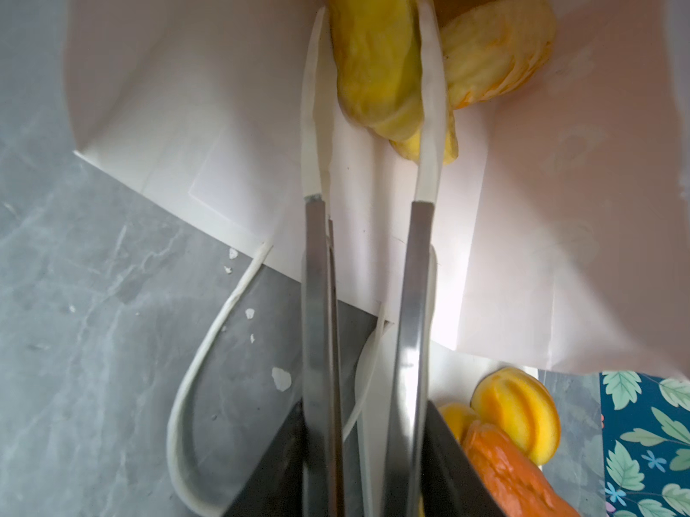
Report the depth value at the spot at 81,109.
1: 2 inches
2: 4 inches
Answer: 2
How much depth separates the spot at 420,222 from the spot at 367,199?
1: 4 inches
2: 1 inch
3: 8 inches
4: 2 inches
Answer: 1
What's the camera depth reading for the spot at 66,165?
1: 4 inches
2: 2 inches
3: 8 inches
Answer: 1
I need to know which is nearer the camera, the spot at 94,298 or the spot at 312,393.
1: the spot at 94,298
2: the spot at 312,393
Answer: 2
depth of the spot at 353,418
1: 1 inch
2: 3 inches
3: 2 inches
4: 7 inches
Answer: 4
